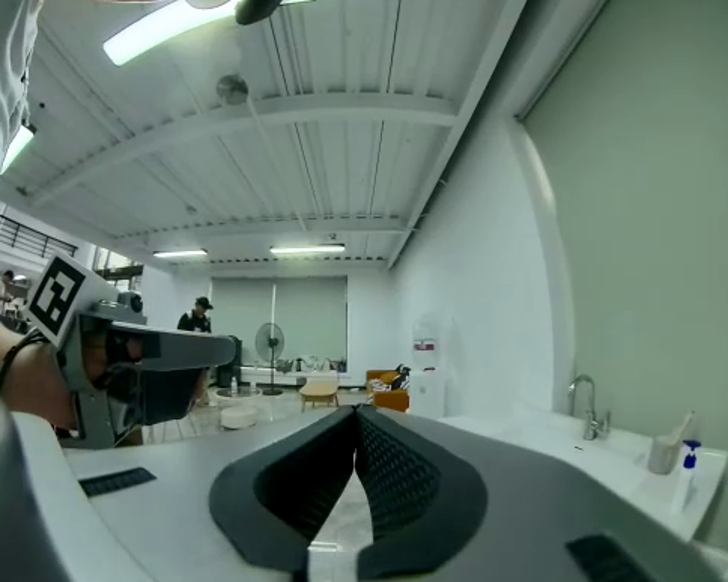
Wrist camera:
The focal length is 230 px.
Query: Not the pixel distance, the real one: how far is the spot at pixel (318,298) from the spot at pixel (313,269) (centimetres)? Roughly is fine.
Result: 63 centimetres.
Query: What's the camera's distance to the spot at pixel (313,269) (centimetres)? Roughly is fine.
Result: 480 centimetres.
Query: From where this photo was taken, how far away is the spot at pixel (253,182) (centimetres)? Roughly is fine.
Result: 242 centimetres.
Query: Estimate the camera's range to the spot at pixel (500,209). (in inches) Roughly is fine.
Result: 53 inches.
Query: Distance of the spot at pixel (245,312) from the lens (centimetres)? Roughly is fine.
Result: 453 centimetres.
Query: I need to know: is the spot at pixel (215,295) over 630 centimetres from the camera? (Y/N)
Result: N.
